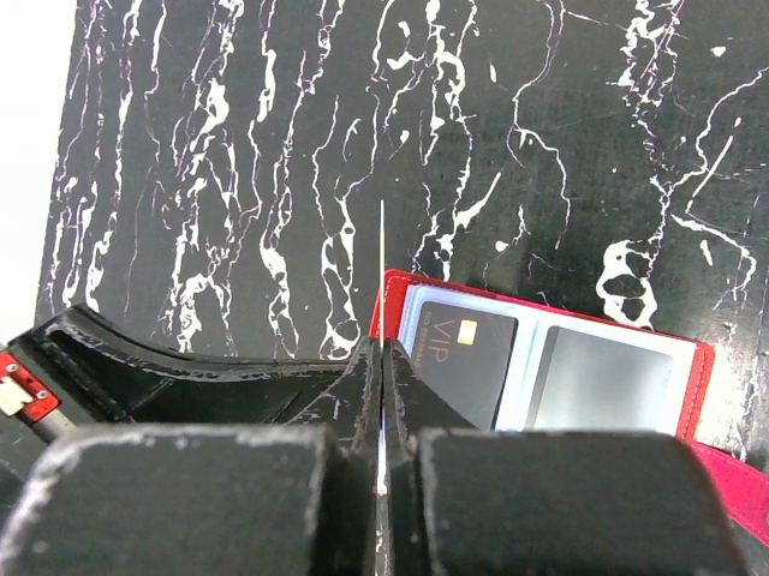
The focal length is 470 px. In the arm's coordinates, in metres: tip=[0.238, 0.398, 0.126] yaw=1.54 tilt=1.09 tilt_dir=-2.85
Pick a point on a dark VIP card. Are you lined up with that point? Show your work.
Dark VIP card: pixel (463, 347)
Spot straight below the gripper: (486, 353)
Offset right in the picture ~ -0.009 m
Offset up in the picture ~ 0.004 m
Picture right, in the arm's axes = (cos(yaw), sin(yaw)) = (cos(1.54), sin(1.54)) = (0.031, 1.000)
Picture up, in the arm's axes = (-sin(yaw), cos(yaw)) = (-1.000, 0.031)
Move = offset right * picture right + offset up * picture up = -0.009 * (0.031, 1.000) + 0.004 * (-1.000, 0.031) = (-0.004, -0.009) m
New position = tip + move = (0.238, 0.398) + (-0.004, -0.009) = (0.234, 0.389) m
Distance to move = sqrt((-0.004)**2 + (-0.009)**2) = 0.010 m
Lined up (within 0.02 m)? 0.010 < 0.02, so yes
